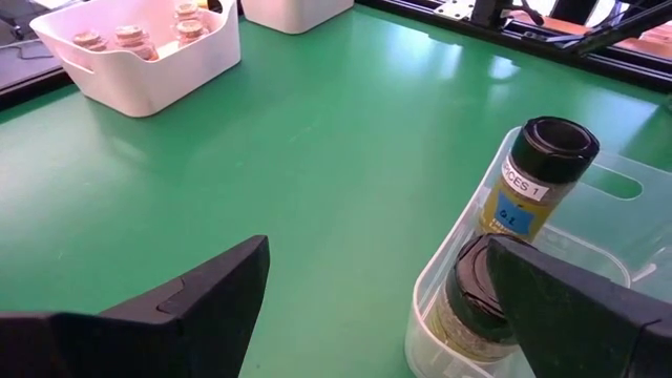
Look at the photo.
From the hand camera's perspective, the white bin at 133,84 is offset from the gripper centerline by 4.1 cm up.
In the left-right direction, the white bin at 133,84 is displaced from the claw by 23.0 cm left.
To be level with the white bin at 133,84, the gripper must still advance 28.0 cm.
